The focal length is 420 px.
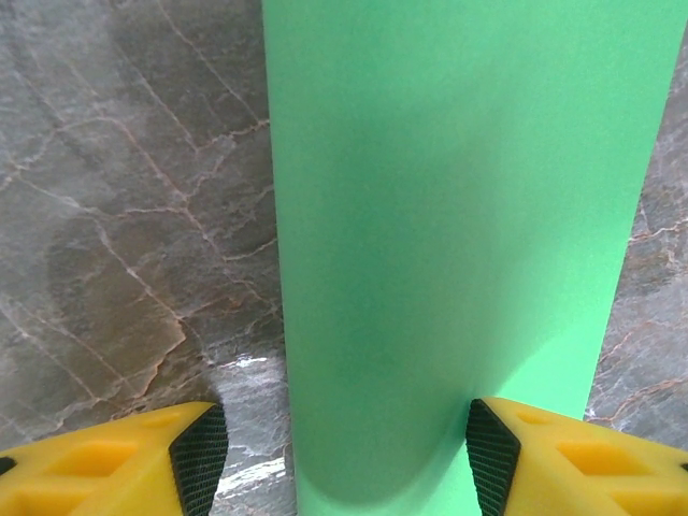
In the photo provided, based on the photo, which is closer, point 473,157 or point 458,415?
point 473,157

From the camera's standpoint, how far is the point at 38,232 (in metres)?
0.069

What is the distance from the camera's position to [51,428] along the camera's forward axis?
82mm

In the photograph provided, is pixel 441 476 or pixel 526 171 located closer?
pixel 526 171

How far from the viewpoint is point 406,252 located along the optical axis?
8.4 cm

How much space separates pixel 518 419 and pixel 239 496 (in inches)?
2.69

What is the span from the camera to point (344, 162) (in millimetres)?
75

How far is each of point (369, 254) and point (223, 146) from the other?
0.033 metres

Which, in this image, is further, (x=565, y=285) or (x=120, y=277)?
(x=565, y=285)

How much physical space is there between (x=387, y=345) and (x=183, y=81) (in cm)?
6.3

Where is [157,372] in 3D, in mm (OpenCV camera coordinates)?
(-36, 23, 84)

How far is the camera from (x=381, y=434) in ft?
0.331

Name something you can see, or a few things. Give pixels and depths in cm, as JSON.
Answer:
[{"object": "folded green sheet", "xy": [452, 214], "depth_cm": 8.4}, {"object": "counter", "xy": [128, 214], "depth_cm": 7.1}]

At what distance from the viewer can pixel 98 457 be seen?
7.1 centimetres

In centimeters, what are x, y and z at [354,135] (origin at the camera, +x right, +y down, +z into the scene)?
(0.3, -2.1, 7.4)

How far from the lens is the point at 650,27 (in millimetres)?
81

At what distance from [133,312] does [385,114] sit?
58 millimetres

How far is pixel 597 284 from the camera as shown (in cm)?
10.4
